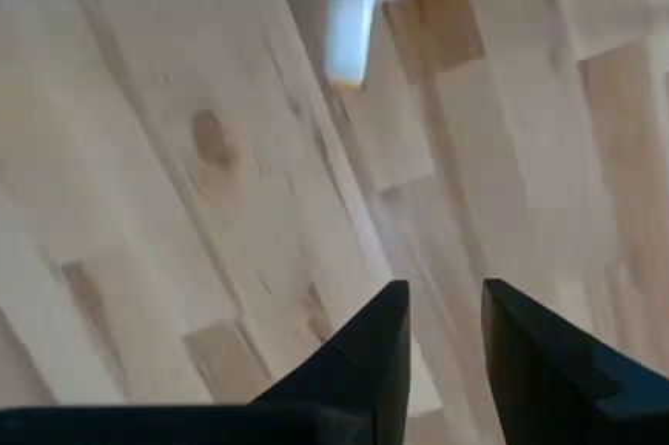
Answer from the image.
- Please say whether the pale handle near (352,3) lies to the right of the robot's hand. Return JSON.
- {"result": false}
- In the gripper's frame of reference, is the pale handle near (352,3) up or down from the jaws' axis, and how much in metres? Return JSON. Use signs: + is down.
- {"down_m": -0.063}
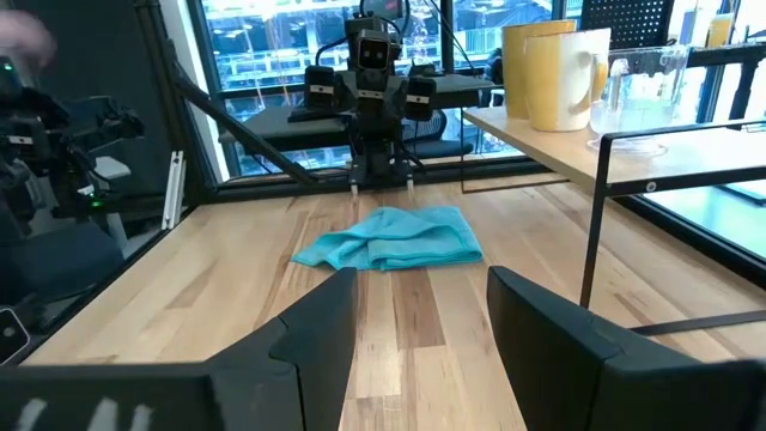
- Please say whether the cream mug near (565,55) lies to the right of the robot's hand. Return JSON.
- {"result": true}
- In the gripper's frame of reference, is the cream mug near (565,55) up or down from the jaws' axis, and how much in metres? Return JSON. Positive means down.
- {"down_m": -0.070}
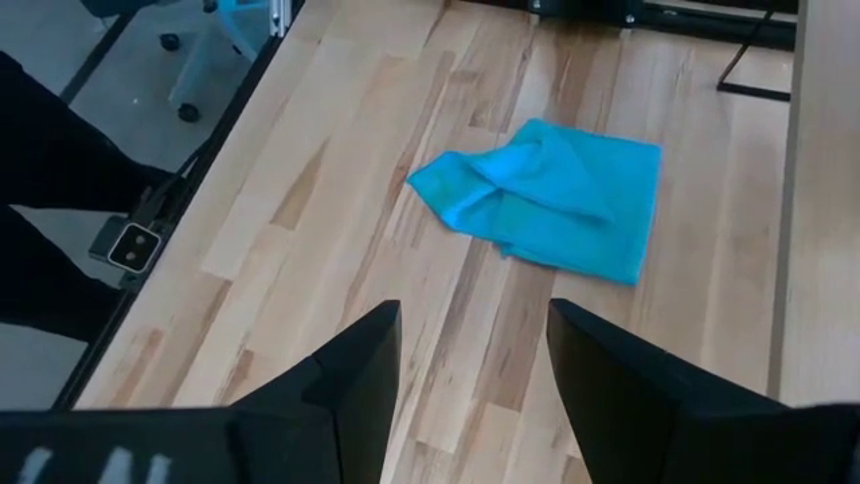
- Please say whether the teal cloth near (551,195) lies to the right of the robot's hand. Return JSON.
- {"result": true}
